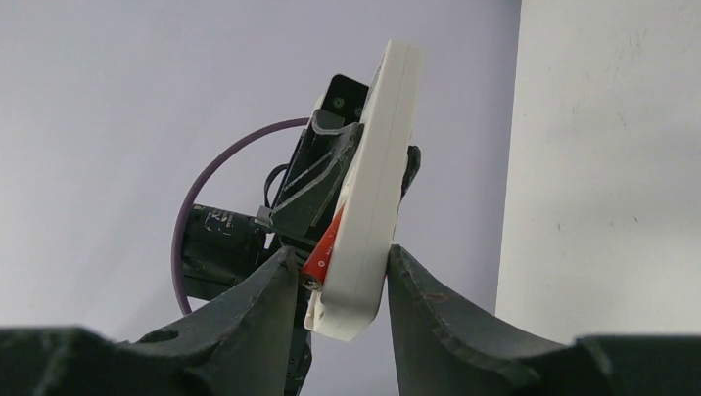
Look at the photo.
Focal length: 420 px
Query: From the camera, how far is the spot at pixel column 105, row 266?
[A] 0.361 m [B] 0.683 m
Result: [B] 0.683 m
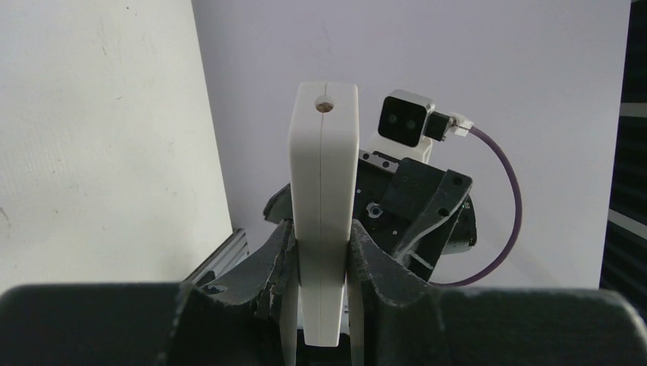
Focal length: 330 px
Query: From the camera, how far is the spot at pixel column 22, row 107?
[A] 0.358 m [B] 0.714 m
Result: [A] 0.358 m
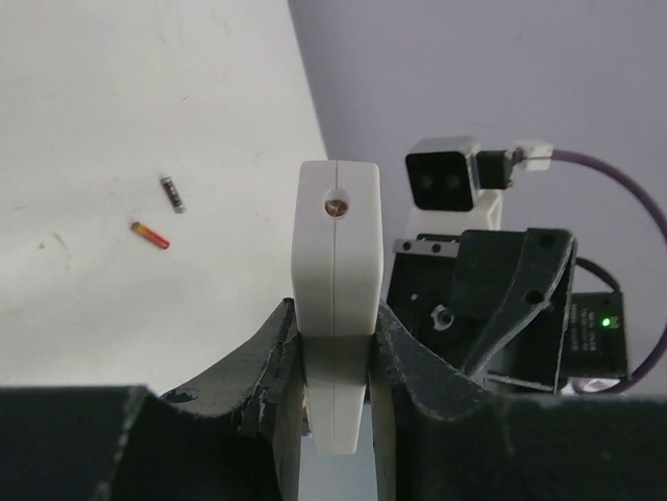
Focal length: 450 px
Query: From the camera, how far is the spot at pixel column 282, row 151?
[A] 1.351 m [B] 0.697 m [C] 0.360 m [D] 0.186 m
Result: [B] 0.697 m
